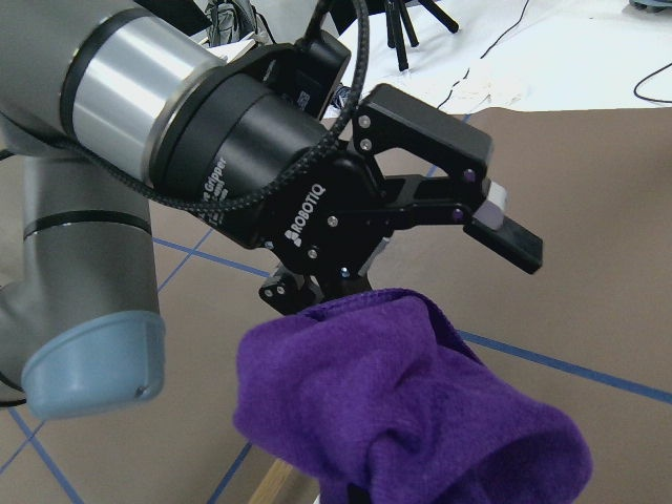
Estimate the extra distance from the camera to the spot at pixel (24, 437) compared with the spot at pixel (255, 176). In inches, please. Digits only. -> 21.6
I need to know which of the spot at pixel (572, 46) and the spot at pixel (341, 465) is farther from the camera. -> spot at pixel (572, 46)
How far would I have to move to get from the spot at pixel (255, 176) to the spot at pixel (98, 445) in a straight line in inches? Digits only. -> 25.1
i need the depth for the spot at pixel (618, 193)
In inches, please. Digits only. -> 22.8
